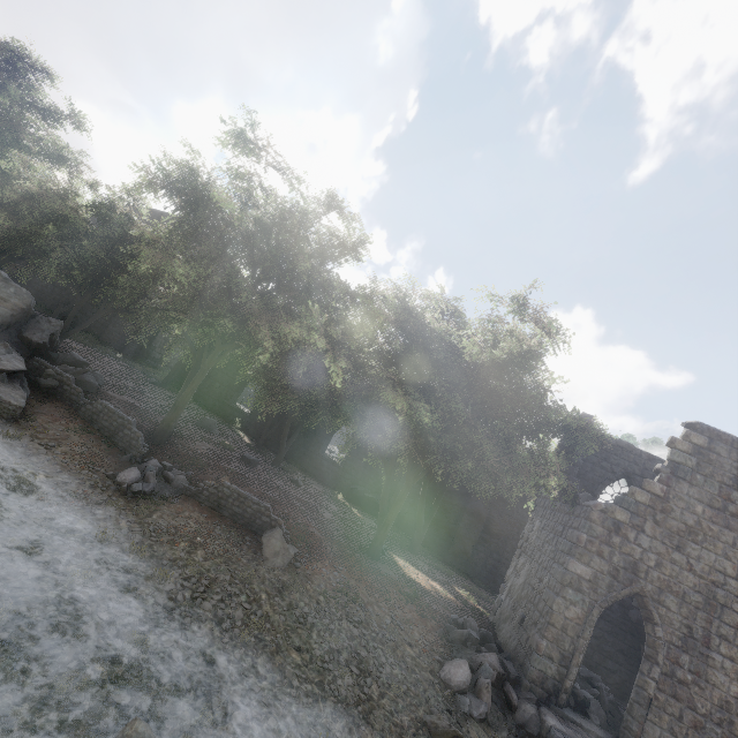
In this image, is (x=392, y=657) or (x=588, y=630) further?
(x=588, y=630)

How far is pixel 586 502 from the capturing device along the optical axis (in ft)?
40.7

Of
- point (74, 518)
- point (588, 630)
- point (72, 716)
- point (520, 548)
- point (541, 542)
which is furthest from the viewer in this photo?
point (520, 548)

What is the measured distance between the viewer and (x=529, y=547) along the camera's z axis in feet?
50.9

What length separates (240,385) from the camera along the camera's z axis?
2936 cm

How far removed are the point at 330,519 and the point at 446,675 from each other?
25.9ft

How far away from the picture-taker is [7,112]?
20125 mm

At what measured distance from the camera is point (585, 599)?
1118 cm

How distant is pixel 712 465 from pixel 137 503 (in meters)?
17.6

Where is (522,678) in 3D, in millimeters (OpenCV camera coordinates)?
(4566, 9184, 10945)

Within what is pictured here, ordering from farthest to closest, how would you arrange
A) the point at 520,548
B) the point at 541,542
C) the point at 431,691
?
the point at 520,548 → the point at 541,542 → the point at 431,691

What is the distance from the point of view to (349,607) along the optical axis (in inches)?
438

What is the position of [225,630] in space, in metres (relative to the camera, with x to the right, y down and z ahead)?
(-3.23, 5.87, 8.30)

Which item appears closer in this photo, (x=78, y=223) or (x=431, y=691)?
(x=431, y=691)

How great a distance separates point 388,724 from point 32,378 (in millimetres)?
15585

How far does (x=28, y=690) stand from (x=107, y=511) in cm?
478

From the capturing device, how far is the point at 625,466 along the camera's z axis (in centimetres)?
1697

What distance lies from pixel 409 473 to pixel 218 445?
370 inches

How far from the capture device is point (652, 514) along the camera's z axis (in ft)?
37.9

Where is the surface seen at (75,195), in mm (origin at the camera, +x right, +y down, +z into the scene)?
(-14278, -8444, 17953)

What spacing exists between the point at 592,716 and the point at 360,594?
754 cm

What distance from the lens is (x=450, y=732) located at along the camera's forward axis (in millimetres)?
8328

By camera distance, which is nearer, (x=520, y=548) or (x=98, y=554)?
(x=98, y=554)
